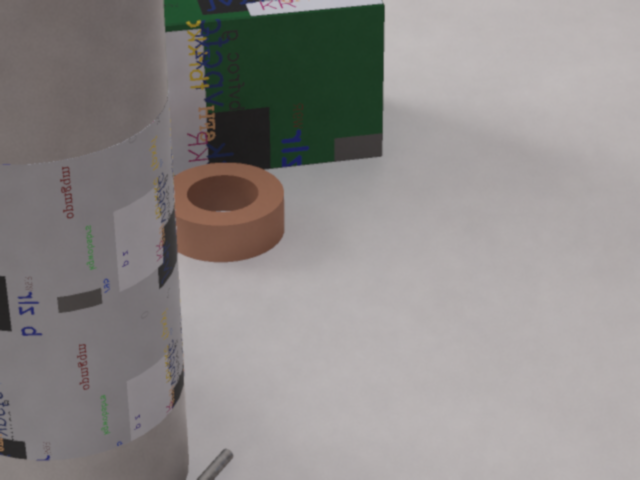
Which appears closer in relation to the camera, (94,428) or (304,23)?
(94,428)

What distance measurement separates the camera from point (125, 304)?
0.577m

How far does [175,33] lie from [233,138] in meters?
0.062

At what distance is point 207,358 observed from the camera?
0.714m

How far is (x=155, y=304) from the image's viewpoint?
1.937 ft

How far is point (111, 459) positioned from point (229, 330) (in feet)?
0.446

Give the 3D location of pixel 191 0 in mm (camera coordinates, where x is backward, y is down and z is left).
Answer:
(-813, -110, 59)

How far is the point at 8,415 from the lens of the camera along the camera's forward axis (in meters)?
0.589

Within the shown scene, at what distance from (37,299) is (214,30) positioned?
0.264 metres

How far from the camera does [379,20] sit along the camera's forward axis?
0.813m

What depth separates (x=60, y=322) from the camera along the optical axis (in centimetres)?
56.9

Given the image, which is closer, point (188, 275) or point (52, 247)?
point (52, 247)

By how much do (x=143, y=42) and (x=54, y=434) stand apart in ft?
0.458

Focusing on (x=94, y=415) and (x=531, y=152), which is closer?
(x=94, y=415)

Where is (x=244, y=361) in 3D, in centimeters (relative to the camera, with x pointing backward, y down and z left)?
(-71.3, 4.9, 3.0)

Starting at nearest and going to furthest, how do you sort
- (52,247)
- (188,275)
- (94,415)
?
(52,247)
(94,415)
(188,275)

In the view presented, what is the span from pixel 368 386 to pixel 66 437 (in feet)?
0.485

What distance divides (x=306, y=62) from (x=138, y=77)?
279 mm

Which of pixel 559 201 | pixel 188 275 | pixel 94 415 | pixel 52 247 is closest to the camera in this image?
pixel 52 247

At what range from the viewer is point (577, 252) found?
0.780 m

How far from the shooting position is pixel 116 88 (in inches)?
21.16

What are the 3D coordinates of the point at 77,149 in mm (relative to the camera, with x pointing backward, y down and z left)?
(-539, -28, 74)

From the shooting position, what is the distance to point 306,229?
31.39 inches
